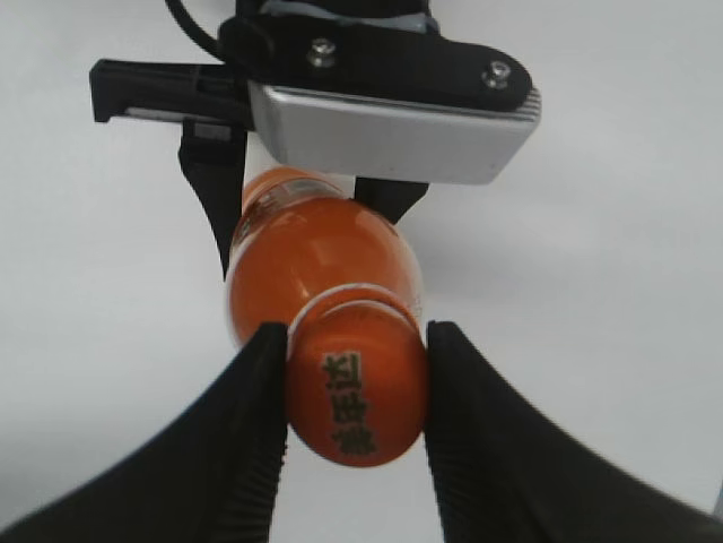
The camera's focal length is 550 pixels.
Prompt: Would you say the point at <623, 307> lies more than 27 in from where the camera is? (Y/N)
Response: N.

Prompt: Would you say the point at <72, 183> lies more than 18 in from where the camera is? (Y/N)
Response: N.

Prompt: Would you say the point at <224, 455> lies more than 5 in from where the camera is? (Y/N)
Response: N.

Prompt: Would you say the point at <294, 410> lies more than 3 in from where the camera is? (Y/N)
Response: Y.

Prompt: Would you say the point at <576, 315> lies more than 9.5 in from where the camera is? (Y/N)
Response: Y.

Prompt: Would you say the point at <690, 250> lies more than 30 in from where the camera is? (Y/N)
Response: N.

